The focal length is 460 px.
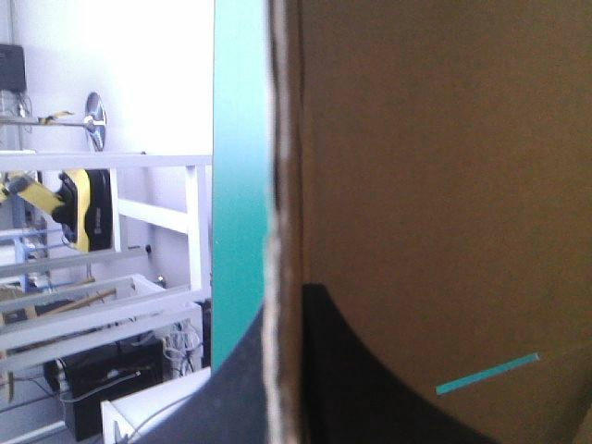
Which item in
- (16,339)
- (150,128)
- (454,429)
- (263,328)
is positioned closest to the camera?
(454,429)

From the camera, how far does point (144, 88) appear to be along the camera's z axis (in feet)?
7.294

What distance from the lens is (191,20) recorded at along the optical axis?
1840 millimetres

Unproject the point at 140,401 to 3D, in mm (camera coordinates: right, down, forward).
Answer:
(-514, 687, 1561)

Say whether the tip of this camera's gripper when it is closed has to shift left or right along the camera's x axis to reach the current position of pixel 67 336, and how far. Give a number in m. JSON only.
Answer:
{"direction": "left", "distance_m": 0.825}

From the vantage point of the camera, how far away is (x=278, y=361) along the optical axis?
8.1cm

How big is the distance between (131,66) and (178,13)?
0.535 metres

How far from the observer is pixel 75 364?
175.8 cm

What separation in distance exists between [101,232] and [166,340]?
2.264 feet

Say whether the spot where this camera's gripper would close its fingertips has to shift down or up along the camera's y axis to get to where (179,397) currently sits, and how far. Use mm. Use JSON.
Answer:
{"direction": "down", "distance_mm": 653}

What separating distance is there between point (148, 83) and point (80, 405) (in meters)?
1.413

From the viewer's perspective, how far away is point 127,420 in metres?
1.452

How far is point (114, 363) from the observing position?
1.834 metres

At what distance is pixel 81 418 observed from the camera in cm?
177.4

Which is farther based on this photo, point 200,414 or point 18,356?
point 18,356

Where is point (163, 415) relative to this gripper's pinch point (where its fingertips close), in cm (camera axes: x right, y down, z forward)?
(-41.6, 66.6, 136.3)

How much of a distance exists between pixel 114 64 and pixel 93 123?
40.3cm

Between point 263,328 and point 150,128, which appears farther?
point 150,128

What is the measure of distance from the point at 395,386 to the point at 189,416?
0.032m

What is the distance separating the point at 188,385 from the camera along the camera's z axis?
167.0 centimetres

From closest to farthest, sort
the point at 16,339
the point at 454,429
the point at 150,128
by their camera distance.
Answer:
1. the point at 454,429
2. the point at 16,339
3. the point at 150,128

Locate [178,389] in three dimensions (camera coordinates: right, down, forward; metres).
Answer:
(-0.403, 0.681, 1.641)

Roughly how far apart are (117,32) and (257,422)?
2.700 metres

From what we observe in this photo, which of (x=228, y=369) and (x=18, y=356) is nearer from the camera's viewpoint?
(x=228, y=369)

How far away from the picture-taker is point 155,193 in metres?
2.158

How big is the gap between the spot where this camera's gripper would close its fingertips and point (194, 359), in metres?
1.958

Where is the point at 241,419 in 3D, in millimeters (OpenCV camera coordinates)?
(-7, 30, 63)
